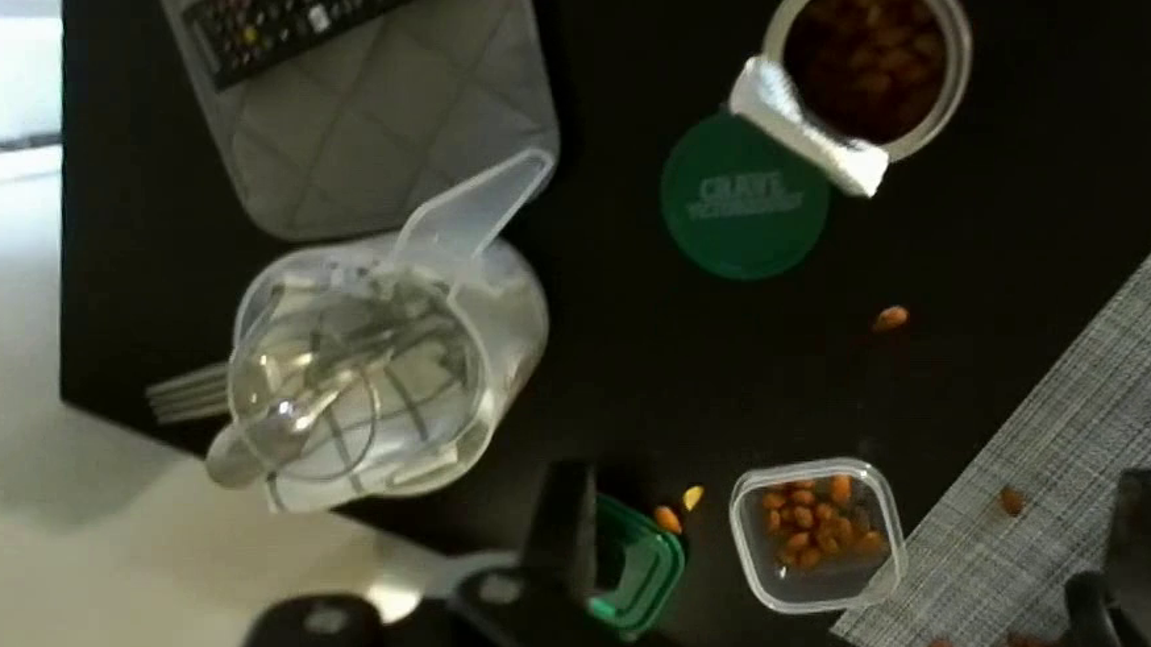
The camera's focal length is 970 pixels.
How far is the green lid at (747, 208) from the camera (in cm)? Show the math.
Actual size ≈ 8.7 cm
Endpoints: (669, 157), (808, 249)
Size in the image = √((808 - 669)² + (249 - 157)²) = 167 px
Depth = focal length × actual size / size in the image = 970 × 8.7 / 167 = 50.5 cm
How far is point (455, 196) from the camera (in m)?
0.453
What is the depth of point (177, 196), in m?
0.593
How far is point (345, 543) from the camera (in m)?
0.628
